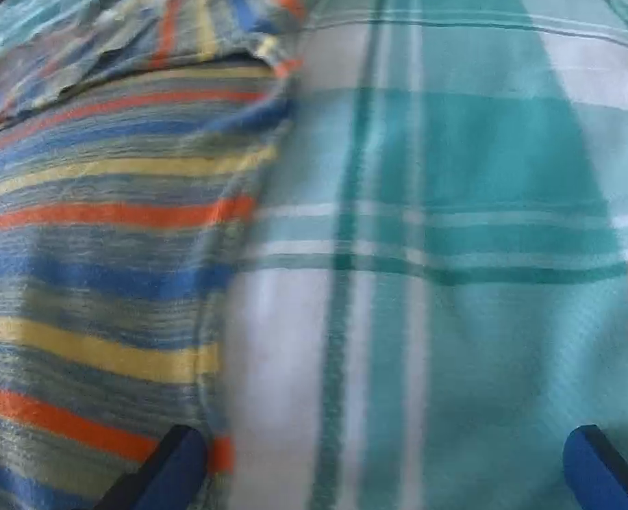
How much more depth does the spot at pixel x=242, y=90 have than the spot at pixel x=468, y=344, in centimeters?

8.3

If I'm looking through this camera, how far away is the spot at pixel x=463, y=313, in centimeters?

12.2

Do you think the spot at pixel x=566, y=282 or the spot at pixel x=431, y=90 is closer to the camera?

spot at pixel x=566, y=282

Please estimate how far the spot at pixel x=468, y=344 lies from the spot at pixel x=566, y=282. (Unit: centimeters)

4.2

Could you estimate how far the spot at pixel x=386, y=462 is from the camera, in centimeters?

10.1

